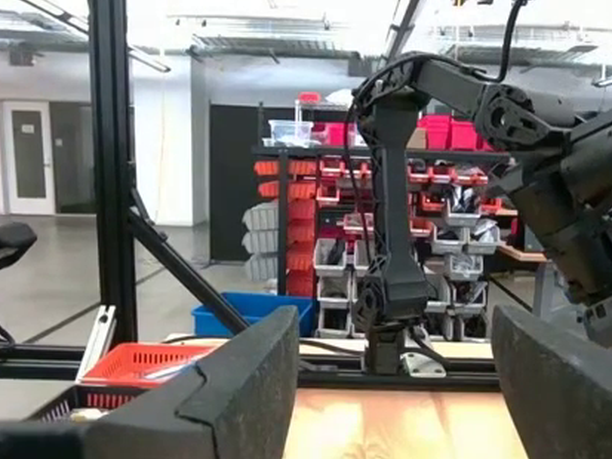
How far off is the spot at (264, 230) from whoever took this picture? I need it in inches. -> 109.9 in
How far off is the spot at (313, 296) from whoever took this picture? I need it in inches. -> 98.2 in
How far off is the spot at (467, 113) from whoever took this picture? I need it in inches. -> 18.2 in
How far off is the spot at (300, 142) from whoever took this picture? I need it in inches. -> 105.8 in
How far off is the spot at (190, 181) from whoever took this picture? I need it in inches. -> 213.4 in
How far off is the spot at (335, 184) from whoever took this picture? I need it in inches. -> 94.6 in
